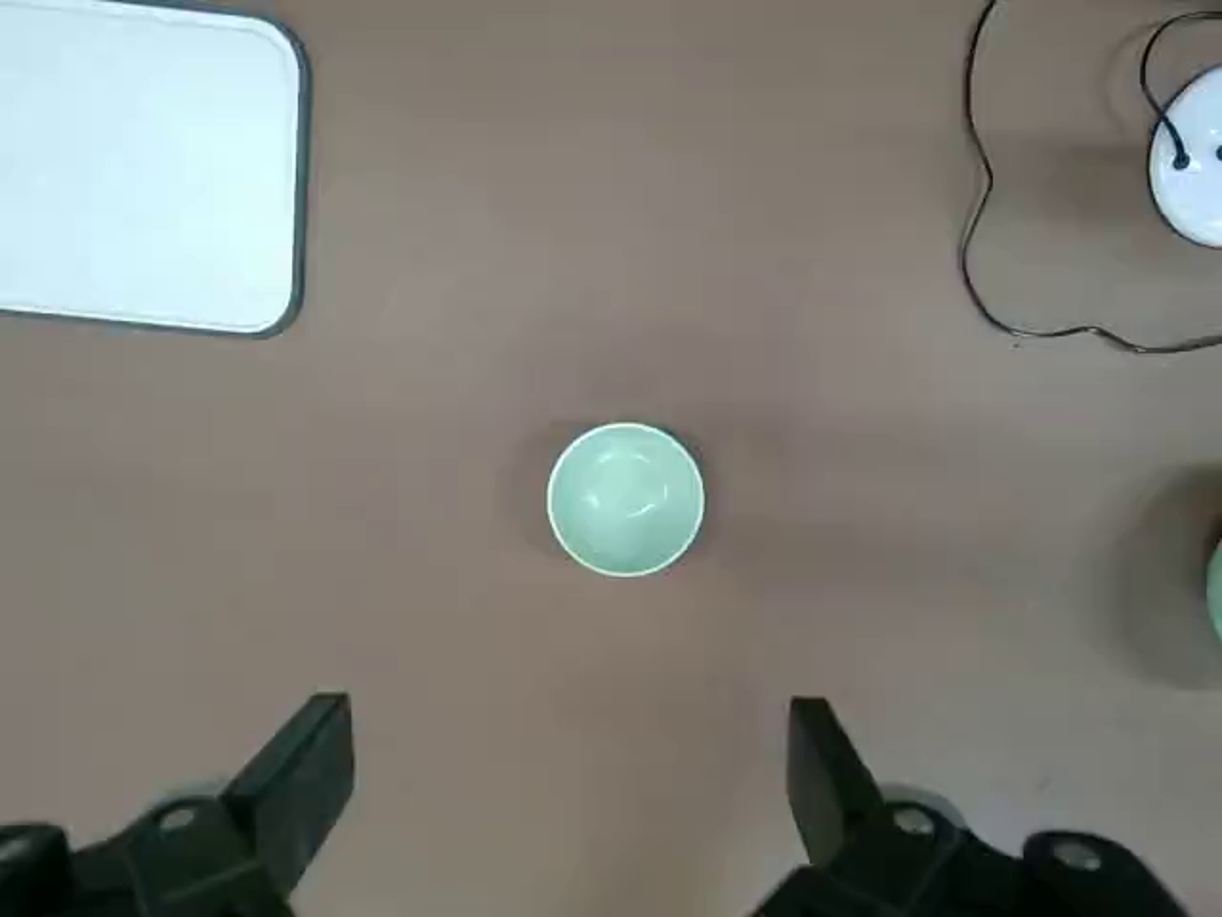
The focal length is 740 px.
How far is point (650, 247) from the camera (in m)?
0.592
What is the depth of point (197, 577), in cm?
63.4
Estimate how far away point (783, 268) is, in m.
0.594
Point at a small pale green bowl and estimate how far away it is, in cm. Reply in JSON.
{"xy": [625, 488], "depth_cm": 60.6}
